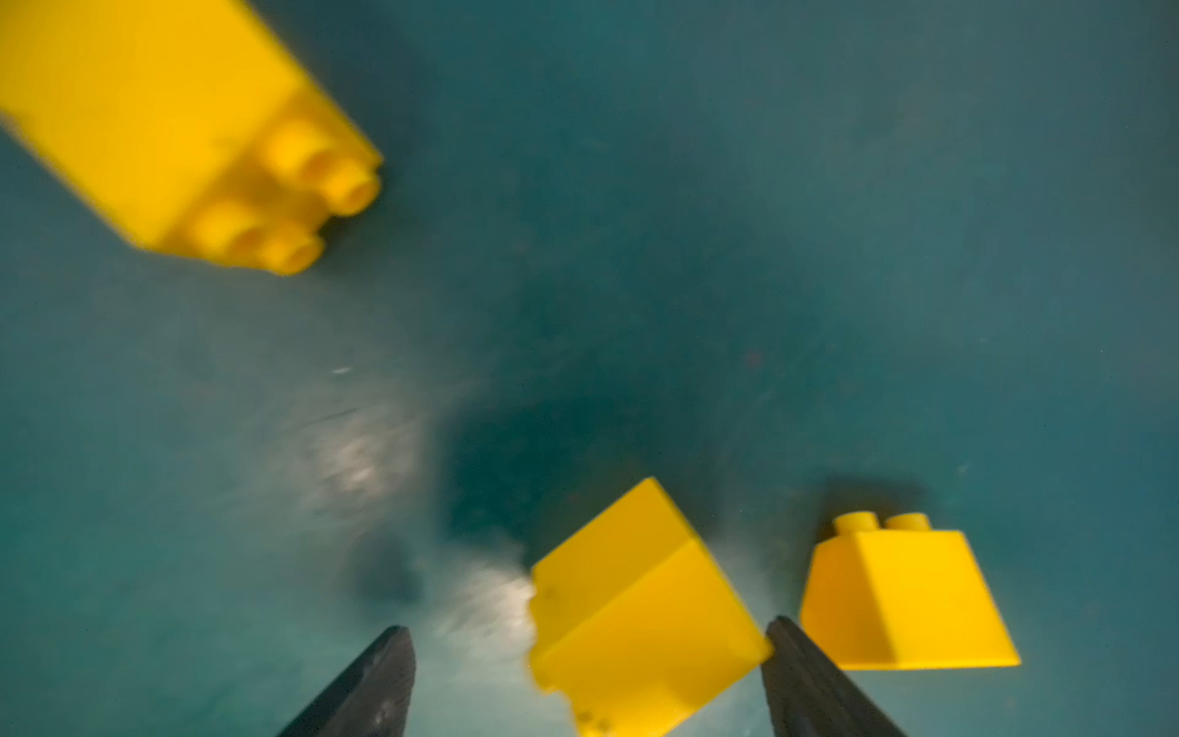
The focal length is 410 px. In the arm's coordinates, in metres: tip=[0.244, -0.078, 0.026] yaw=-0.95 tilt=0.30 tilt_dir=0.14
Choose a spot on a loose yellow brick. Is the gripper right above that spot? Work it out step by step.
Loose yellow brick: pixel (644, 613)
Spot straight below the gripper: (584, 617)
Error right in the image ≈ 0.009 m
Error up in the image ≈ 0.011 m
Image right, in the arm's axes = (cos(yaw), sin(yaw)) = (cos(-0.95), sin(-0.95)) = (0.582, -0.813)
Image up, in the arm's axes = (-sin(yaw), cos(yaw)) = (0.813, 0.582)
Move = error right × image right + error up × image up = 0.009 × (0.582, -0.813) + 0.011 × (0.813, 0.582) = (0.014, -0.001) m
New position = tip + move = (0.244, -0.078) + (0.014, -0.001) = (0.258, -0.079) m
Length of the move = √(0.014² + (-0.001)²) = 0.014 m
Lined up (within 0.02 m)? 0.014 < 0.02, so yes
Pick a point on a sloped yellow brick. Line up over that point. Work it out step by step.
Sloped yellow brick: pixel (906, 600)
Spot straight below the gripper: (584, 617)
Error right in the image ≈ 0.075 m
Error up in the image ≈ 0.002 m
Image right, in the arm's axes = (cos(yaw), sin(yaw)) = (cos(-0.95), sin(-0.95)) = (0.582, -0.813)
Image up, in the arm's axes = (-sin(yaw), cos(yaw)) = (0.813, 0.582)
Move = error right × image right + error up × image up = 0.075 × (0.582, -0.813) + 0.002 × (0.813, 0.582) = (0.045, -0.060) m
New position = tip + move = (0.244, -0.078) + (0.045, -0.060) = (0.289, -0.138) m
Length of the move = √(0.045² + (-0.060)²) = 0.075 m
Already lined up (within 0.02 m)? 0.075 ≥ 0.02, so no
